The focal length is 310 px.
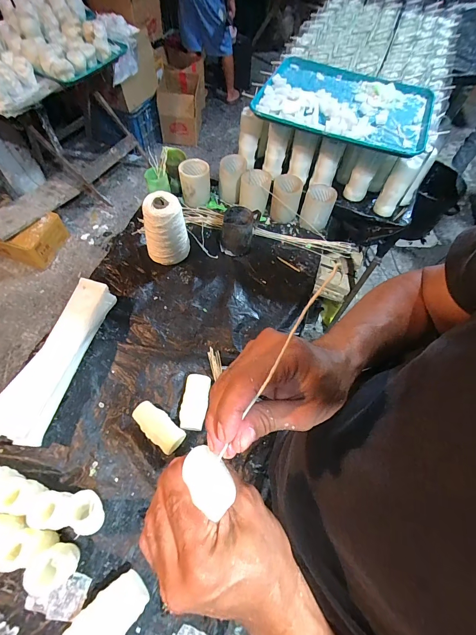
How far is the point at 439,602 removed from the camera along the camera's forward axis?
0.578 ft

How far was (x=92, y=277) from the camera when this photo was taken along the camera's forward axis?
872mm

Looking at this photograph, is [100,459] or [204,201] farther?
[204,201]

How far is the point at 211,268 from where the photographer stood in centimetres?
88.4

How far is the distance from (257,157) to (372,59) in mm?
491

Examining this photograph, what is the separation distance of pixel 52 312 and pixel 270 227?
137.2 cm

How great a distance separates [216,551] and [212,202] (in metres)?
0.985

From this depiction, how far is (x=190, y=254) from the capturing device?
920 mm

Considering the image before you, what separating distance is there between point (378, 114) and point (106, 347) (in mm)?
920

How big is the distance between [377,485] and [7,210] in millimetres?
2325

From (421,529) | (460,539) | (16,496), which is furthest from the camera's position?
(16,496)

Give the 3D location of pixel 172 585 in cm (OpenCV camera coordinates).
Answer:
(-4.2, 17.2, 19.6)

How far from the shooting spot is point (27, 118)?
1.789 meters

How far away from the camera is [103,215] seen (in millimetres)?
2165

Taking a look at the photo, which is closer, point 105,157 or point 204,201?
point 204,201

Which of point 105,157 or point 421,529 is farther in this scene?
point 105,157

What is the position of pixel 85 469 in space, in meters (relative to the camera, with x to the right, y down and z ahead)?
(-0.315, 0.315, 0.631)

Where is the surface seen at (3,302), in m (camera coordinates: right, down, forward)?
(-1.331, -0.088, 1.730)

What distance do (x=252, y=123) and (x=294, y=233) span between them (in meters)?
0.344

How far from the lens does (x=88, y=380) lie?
0.719 metres

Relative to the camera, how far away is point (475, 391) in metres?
0.206

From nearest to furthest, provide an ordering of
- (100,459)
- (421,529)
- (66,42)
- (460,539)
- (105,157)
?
(460,539) → (421,529) → (100,459) → (66,42) → (105,157)

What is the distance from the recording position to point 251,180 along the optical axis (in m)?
0.939
